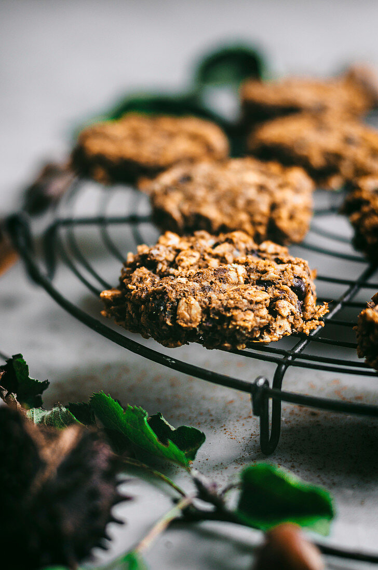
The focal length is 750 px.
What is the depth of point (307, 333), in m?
0.23
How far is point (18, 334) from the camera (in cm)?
29.7
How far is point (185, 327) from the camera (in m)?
0.22
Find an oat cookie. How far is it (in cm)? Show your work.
Location: (214, 292)
Opposite edges: (104, 290), (325, 304)
Apparent span = sqrt((325 - 104)^2 + (304 - 290)^2) = 221 px
Actual span: about 6.8 cm
Distance from the camera = focal length * actual span / apparent span = 750 * 6.8 / 221 = 23.1 cm
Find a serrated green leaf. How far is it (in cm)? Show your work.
Location: (145, 432)
Opposite edges: (91, 403), (194, 452)
Apparent span = sqrt((194 - 91)^2 + (452 - 403)^2) = 114 px
Actual span: about 3.3 cm
Distance from the camera = focal length * actual span / apparent span = 750 * 3.3 / 114 = 21.7 cm
